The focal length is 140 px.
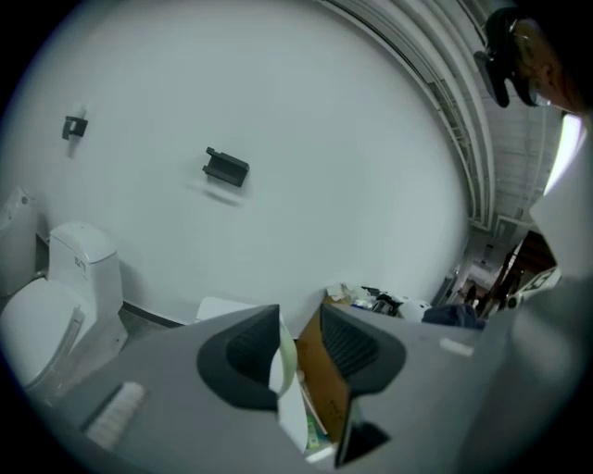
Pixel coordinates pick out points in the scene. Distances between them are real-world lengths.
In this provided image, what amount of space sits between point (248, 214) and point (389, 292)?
140.6 centimetres

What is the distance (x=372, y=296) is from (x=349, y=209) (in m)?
0.627

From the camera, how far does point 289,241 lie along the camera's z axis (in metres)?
0.712

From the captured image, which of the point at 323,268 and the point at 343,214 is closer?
the point at 343,214

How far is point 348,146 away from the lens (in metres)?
0.647

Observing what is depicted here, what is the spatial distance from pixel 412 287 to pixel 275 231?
1751 mm

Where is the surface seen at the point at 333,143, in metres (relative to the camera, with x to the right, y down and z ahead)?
(0.175, -0.475, 0.619)

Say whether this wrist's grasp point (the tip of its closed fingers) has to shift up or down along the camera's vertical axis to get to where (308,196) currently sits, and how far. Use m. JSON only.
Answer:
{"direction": "up", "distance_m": 0.250}

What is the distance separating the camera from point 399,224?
3.045 feet

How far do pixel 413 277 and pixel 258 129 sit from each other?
1897 millimetres

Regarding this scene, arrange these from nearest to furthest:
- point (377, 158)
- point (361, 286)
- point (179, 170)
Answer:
point (179, 170)
point (377, 158)
point (361, 286)

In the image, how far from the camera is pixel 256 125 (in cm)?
50.1

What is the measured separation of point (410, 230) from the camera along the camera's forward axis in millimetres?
1000

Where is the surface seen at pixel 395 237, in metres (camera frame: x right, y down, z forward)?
(0.746, 0.008, 0.952)

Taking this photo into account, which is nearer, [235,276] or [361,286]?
[235,276]

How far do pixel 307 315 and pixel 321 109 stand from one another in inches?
49.61

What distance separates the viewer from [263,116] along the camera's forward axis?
0.494m

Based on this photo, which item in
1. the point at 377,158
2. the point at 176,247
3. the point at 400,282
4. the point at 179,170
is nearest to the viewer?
the point at 179,170

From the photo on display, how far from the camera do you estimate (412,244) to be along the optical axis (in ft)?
3.509

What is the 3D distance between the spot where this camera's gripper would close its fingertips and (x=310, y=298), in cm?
85.3

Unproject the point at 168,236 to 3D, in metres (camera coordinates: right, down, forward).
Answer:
(-0.622, 0.000, 0.523)

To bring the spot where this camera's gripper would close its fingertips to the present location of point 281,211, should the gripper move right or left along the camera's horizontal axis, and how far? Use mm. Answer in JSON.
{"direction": "left", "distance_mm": 91}

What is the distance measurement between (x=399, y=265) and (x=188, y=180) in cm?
159.9

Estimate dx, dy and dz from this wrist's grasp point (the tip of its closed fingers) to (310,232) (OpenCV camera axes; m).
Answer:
(0.057, -0.073, 0.622)

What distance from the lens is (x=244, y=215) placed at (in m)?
0.612

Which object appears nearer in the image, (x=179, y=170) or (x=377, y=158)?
(x=179, y=170)

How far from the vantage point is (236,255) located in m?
0.656
